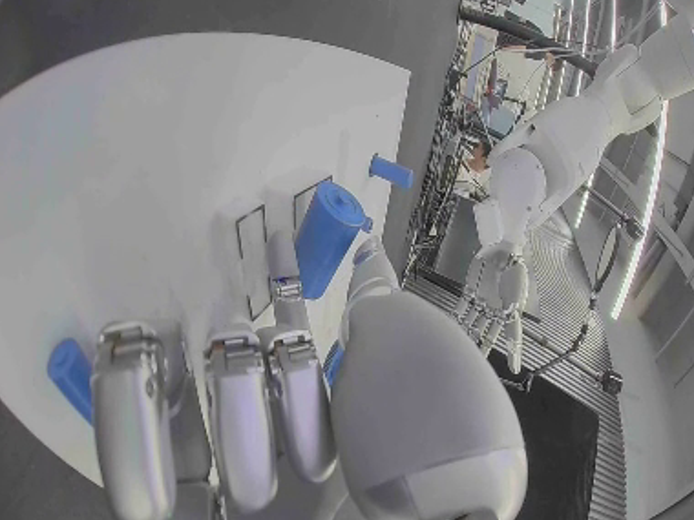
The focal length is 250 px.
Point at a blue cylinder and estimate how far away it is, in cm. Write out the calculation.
Position in the image: (335, 216)
Endpoints: (300, 230), (345, 253)
Span in pixels = √((345 - 300)² + (253 - 230)²) = 51 px
Actual span ≈ 2.9 cm
Depth = focal length · actual span / span in pixels = 250 · 2.9 / 51 = 14.2 cm
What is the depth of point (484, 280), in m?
0.367
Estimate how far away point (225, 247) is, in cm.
11.0
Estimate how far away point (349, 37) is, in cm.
13.4
